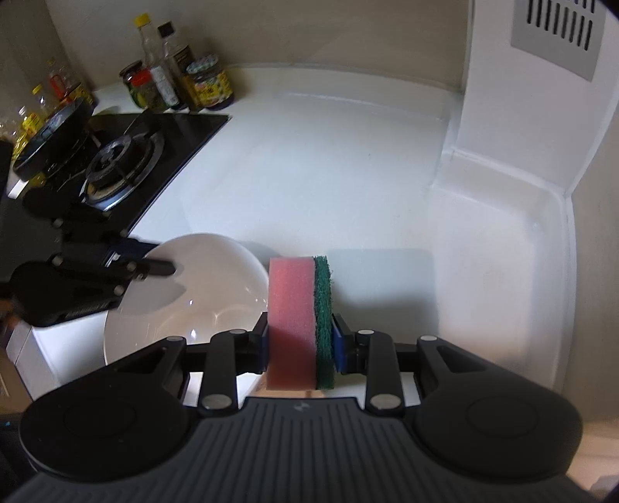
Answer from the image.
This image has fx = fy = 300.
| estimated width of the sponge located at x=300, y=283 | 2.7 centimetres |
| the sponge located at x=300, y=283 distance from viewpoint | 13.3 centimetres |
